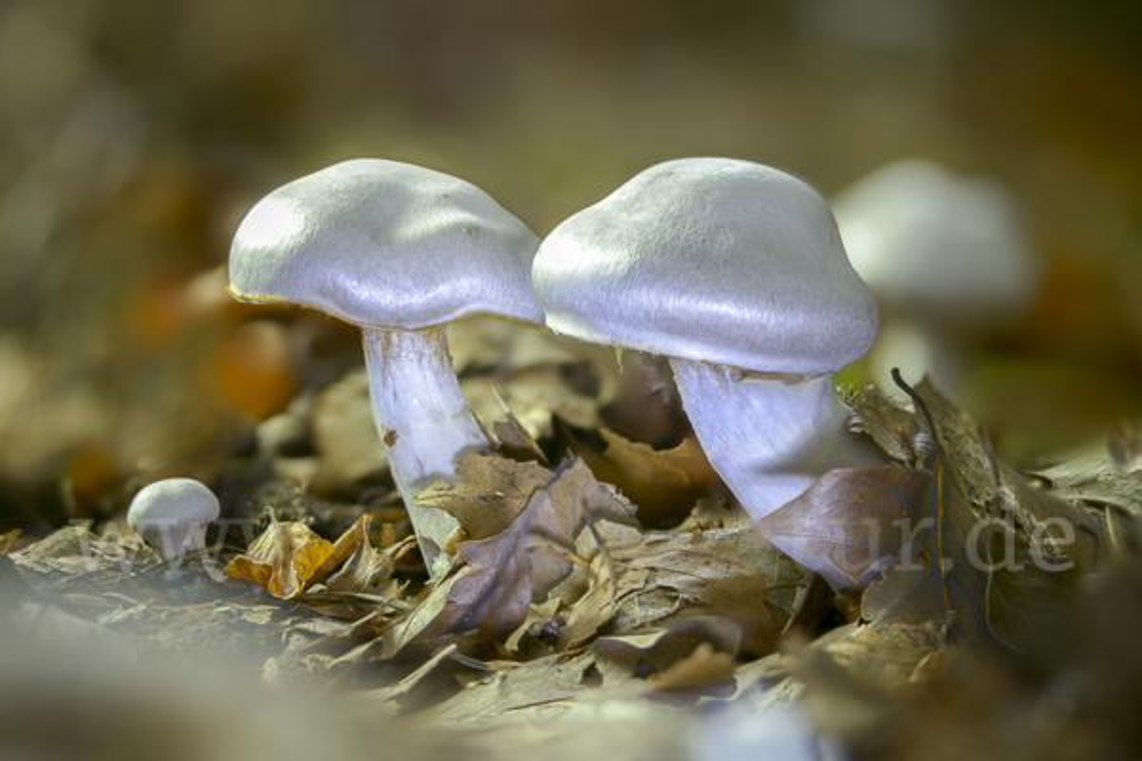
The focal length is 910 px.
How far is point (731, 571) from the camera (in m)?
0.150
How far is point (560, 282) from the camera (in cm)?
14.7
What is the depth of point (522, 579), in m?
0.159
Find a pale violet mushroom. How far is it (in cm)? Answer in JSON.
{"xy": [726, 314], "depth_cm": 13.5}
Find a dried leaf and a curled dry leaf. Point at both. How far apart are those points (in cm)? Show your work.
Dried leaf: at (672, 590), depth: about 15.1 cm
Curled dry leaf: at (965, 541), depth: about 13.5 cm
Gap across the image: about 4.3 cm
Depth gap = 15.1 - 13.5 = 1.6 cm
Distance = sqrt(gap across the image^2 + depth gap^2) = sqrt(4.3^2 + 1.6^2) = 4.6 cm
